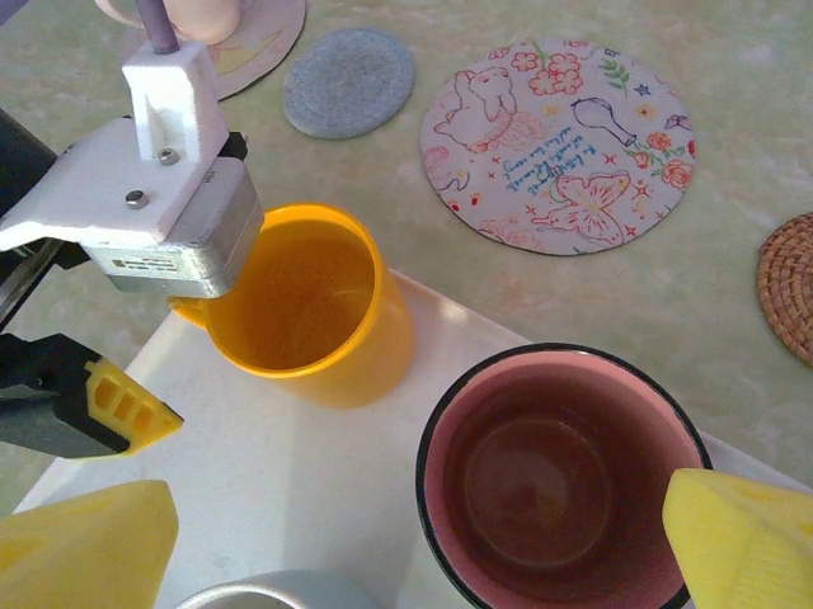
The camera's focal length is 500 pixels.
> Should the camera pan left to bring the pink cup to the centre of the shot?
no
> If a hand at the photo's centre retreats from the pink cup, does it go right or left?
left
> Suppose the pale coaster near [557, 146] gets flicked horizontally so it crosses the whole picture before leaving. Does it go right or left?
left
